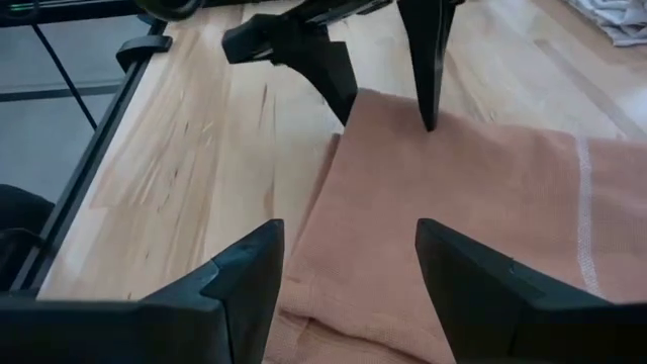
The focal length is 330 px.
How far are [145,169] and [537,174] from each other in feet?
0.949

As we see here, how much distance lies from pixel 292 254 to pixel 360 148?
9.4 centimetres

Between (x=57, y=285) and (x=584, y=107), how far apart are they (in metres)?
0.403

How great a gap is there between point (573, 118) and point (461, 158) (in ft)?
0.346

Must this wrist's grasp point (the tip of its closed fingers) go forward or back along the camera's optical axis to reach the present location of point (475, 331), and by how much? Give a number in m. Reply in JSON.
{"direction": "back", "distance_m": 0.035}

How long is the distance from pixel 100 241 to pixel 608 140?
369 mm

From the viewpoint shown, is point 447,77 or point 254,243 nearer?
point 254,243

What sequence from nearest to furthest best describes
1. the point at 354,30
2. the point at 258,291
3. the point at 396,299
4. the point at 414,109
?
1. the point at 258,291
2. the point at 396,299
3. the point at 414,109
4. the point at 354,30

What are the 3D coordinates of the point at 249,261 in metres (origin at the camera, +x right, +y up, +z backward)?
(-0.017, -0.018, -0.073)

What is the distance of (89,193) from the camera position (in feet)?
0.794

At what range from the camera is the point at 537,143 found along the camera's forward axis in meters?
0.245

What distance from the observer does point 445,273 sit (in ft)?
0.287

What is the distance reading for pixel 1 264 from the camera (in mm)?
204

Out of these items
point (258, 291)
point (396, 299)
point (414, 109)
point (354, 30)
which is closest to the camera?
point (258, 291)

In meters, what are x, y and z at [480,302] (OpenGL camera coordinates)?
(0.035, -0.027, -0.072)

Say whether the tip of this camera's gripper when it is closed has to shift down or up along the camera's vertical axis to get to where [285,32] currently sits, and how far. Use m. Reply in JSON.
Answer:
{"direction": "up", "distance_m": 0.106}

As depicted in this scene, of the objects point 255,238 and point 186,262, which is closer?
point 255,238

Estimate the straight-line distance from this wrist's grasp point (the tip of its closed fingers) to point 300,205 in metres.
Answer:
0.117

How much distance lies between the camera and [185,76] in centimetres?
33.0

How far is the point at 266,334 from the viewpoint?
0.085 meters

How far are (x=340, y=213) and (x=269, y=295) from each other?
12.9cm

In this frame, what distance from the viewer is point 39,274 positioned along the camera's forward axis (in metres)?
0.203

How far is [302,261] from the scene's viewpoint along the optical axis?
19.3cm

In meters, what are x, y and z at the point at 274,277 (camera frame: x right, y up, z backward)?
(-0.014, -0.026, -0.090)

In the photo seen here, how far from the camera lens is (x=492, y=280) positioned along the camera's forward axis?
0.068m

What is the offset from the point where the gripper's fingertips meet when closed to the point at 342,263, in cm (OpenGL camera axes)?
(0.0, -3.0, -8.5)

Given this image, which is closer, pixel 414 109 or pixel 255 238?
pixel 255 238
